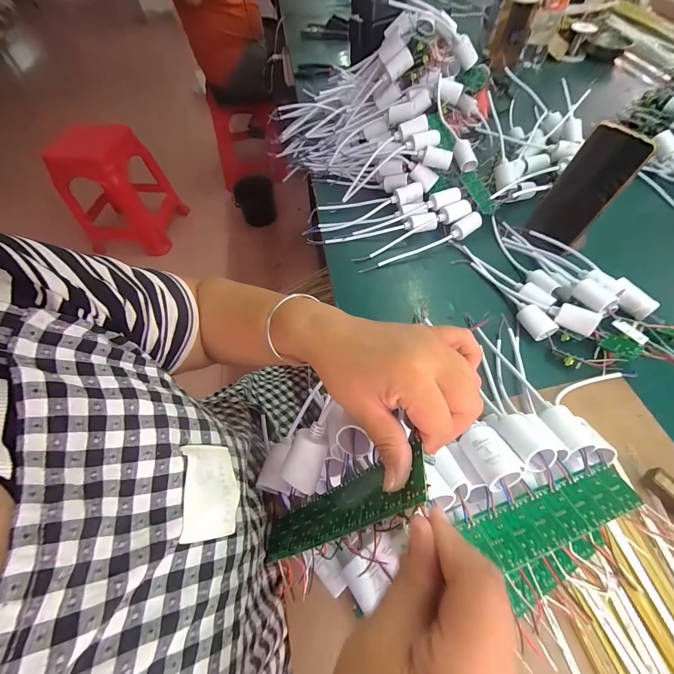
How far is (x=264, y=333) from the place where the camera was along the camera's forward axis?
0.941 ft

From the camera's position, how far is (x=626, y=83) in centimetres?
79.5

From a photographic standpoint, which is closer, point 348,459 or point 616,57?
point 348,459

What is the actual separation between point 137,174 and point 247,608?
191.0 centimetres

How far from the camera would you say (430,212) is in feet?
1.728

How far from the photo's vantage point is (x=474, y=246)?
1.712ft

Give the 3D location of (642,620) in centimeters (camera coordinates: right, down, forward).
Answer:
(25.3, 23.5, 26.3)

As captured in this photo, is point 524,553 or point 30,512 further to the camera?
point 524,553

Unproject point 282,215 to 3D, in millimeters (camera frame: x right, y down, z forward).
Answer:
(-330, -731, 1910)

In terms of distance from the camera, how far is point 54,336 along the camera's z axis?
0.612 ft

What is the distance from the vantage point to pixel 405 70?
22.13 inches

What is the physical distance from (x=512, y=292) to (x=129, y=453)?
1.552ft

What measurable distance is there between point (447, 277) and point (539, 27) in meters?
0.858

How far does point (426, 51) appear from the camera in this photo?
0.545 meters

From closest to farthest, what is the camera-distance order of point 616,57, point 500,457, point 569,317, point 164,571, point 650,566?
point 164,571 → point 500,457 → point 650,566 → point 569,317 → point 616,57

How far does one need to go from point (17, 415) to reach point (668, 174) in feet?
3.147

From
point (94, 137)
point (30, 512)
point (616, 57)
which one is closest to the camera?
point (30, 512)

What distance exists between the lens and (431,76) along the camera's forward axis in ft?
1.842

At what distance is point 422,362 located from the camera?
7.13 inches

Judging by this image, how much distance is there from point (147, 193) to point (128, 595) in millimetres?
1997

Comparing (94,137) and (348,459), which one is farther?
(94,137)

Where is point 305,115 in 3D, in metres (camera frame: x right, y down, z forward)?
(-0.071, -0.500, 0.716)

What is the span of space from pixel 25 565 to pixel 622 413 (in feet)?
1.683
